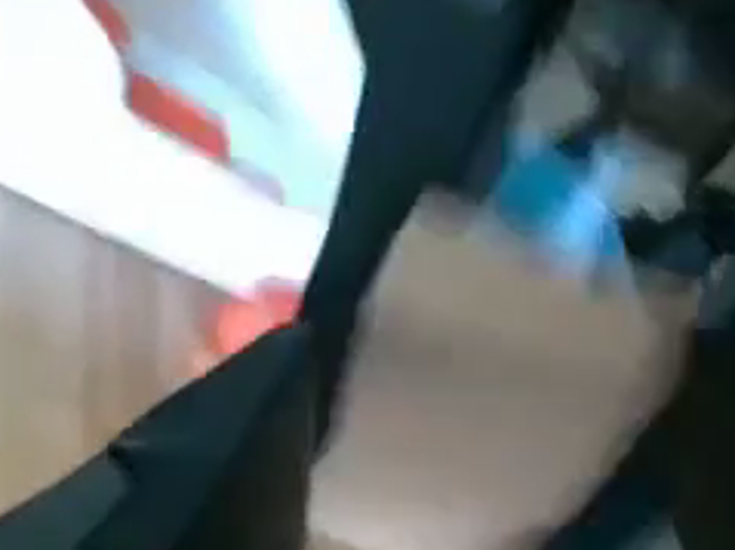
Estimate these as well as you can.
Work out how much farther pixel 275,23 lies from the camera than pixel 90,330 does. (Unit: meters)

0.118

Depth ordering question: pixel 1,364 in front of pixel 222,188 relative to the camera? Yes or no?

yes

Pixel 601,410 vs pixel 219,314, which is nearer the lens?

pixel 601,410

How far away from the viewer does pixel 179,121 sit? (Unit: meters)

0.422

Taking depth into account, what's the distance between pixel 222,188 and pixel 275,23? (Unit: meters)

0.140

